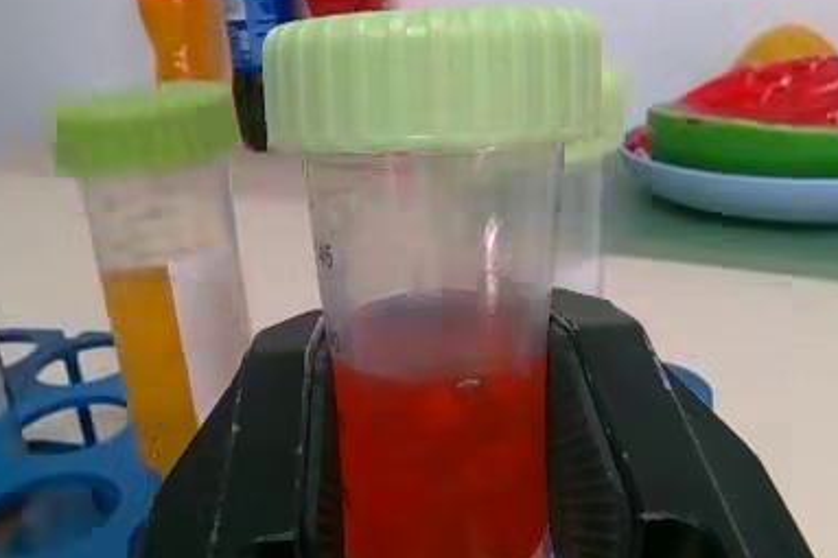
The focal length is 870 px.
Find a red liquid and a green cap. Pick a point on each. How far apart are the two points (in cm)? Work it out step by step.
Red liquid: at (443, 438), depth ≈ 8.4 cm
Green cap: at (180, 125), depth ≈ 16.2 cm
Gap across the image ≈ 6.3 cm
Depth gap = 16.2 − 8.4 = 7.8 cm
Total distance = √(gap across the image² + depth gap²) = √(6.3² + 7.8²) = 10.0 cm
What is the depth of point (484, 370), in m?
0.08
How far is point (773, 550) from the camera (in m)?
0.06
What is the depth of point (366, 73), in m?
0.07
